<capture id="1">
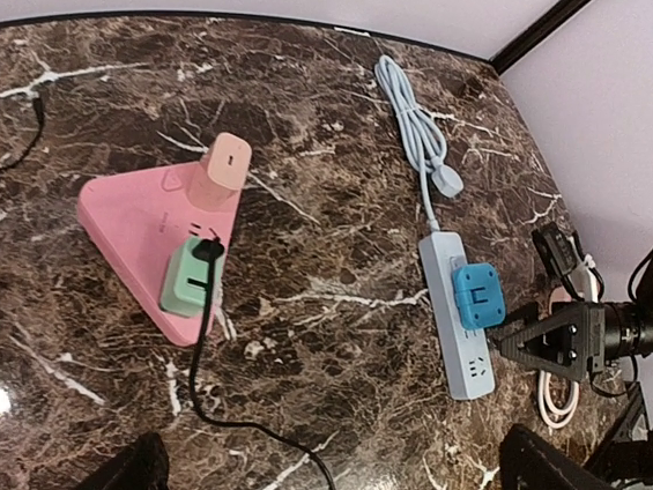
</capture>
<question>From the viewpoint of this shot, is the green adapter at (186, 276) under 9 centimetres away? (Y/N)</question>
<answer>N</answer>
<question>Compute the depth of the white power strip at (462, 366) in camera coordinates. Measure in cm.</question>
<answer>35.2 centimetres</answer>
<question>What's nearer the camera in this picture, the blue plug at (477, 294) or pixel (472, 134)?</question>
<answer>the blue plug at (477, 294)</answer>
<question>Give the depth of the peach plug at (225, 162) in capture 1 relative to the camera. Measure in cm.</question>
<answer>26.0 centimetres</answer>
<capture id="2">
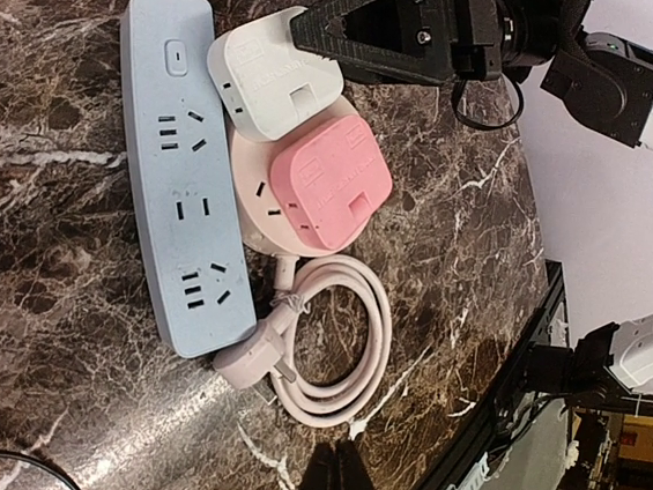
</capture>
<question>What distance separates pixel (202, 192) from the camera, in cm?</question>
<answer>17.0 centimetres</answer>
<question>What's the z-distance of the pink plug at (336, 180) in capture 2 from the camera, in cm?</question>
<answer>19.9 centimetres</answer>
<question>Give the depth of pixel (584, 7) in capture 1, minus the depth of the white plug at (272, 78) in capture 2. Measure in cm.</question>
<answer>39.4 centimetres</answer>
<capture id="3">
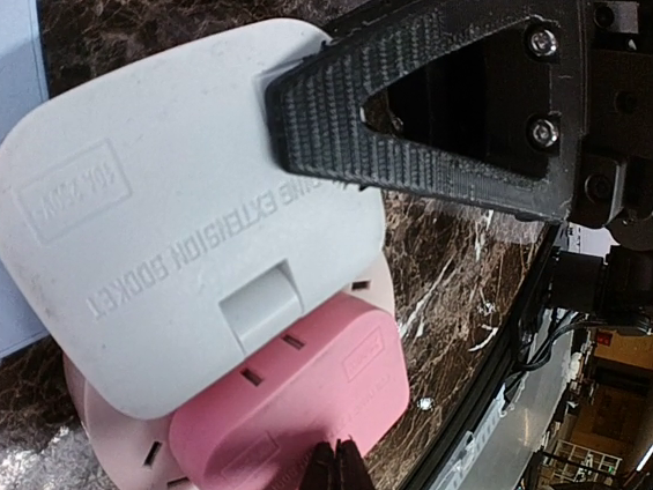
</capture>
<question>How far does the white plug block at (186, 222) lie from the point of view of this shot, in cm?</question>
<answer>5.4 centimetres</answer>
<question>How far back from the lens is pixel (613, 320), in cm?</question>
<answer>31.0 centimetres</answer>
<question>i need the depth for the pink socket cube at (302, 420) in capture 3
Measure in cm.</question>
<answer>8.2 centimetres</answer>
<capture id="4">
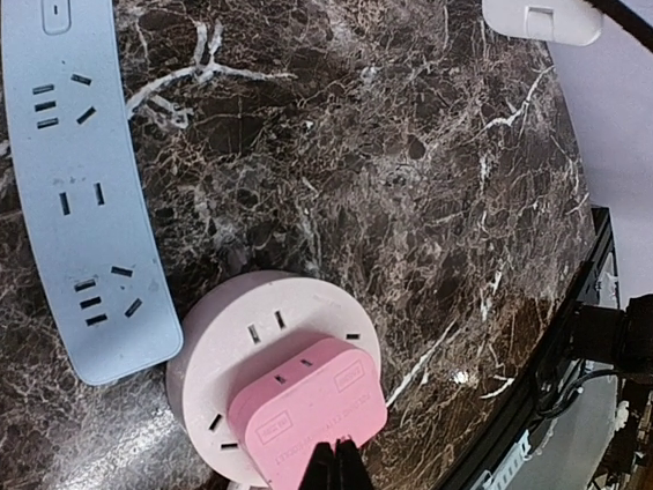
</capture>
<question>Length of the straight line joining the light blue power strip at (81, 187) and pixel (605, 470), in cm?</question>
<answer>441.5 centimetres</answer>
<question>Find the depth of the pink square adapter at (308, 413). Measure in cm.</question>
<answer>14.7 centimetres</answer>
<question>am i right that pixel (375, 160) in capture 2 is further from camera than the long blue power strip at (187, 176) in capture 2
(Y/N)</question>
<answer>Y</answer>
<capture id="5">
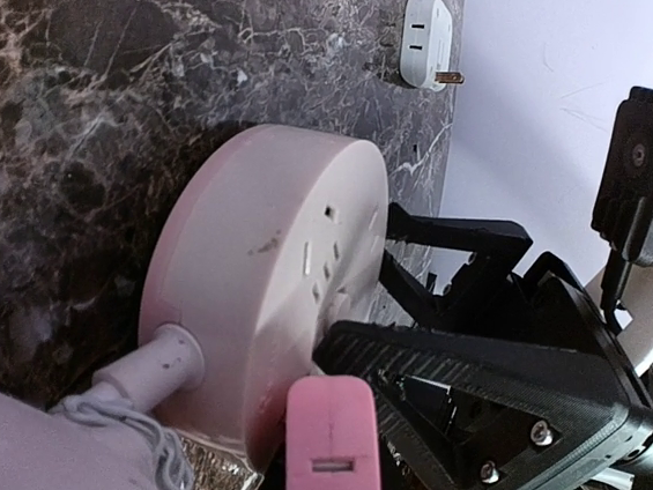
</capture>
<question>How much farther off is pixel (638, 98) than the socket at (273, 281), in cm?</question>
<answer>2.1 centimetres</answer>
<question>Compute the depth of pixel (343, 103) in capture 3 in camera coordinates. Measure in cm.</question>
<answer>5.6 centimetres</answer>
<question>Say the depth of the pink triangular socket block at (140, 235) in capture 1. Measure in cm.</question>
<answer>24.9 centimetres</answer>
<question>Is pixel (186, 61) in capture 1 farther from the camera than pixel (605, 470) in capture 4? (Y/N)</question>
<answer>N</answer>
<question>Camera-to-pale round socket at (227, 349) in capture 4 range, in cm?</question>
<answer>14.7 centimetres</answer>
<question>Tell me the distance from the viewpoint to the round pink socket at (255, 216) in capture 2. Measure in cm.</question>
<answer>18.9 centimetres</answer>
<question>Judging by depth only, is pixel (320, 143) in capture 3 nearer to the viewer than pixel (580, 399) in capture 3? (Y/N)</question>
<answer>Y</answer>
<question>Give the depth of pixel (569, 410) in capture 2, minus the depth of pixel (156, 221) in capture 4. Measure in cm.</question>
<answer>51.2 centimetres</answer>
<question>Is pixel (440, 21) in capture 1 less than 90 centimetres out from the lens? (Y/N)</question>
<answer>Y</answer>
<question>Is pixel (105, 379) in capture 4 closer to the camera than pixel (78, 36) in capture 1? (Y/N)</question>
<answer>Y</answer>
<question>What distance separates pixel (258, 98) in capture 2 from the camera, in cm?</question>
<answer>16.7 centimetres</answer>
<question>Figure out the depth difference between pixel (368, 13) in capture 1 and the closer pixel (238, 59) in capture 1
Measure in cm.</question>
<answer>12.1 centimetres</answer>
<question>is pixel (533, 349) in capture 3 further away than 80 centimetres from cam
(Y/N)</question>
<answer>N</answer>
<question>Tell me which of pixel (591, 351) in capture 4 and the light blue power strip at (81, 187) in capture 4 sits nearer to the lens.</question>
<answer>the light blue power strip at (81, 187) in capture 4</answer>
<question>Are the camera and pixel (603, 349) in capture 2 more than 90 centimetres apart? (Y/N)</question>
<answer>N</answer>
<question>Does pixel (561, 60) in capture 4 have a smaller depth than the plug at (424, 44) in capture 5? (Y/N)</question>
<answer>N</answer>
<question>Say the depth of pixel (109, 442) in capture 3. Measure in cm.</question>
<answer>7.2 centimetres</answer>
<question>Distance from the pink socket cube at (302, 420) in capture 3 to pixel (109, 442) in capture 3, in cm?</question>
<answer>4.5 centimetres</answer>
